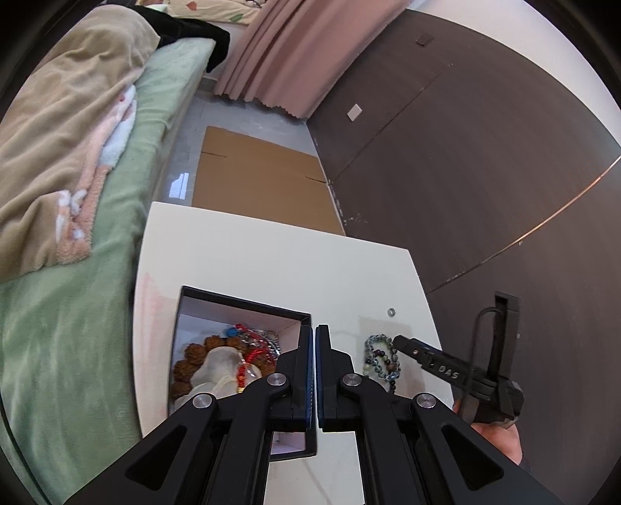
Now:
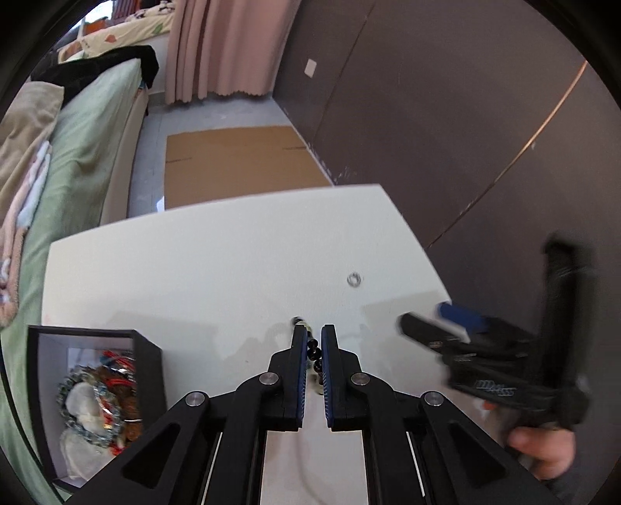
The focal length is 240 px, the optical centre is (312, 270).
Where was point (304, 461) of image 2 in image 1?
hidden
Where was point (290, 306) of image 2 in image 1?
[358, 319]
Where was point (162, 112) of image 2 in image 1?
[206, 100]
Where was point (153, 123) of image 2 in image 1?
[196, 107]
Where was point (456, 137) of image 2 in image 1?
[462, 220]
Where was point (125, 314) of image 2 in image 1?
[246, 297]
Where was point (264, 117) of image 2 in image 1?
[294, 140]
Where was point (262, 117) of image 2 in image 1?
[293, 140]
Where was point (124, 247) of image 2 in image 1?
[243, 239]
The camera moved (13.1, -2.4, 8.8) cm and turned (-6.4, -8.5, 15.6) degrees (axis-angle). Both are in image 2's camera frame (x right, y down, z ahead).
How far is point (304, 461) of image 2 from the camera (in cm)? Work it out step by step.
In image 1: hidden, so can't triangulate
Estimated depth ≈ 14.1 cm
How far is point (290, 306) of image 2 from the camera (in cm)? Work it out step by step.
In image 1: (358, 319)
Lens distortion: small
Without the rotation = (358, 319) rotated by (6.4, 8.5, -15.6) degrees = (403, 274)
Parallax in x = 403 - 290 = 113 px
Pixels from centre = 403 - 312 = 91 px
Depth = (focal length · move right - pixels from centre · move ahead) / parallax = (240 · 13.1 - 91 · 8.8) / 113 = (3144 - 800.8) / 113 = 2343.2 / 113 = 20.7 cm
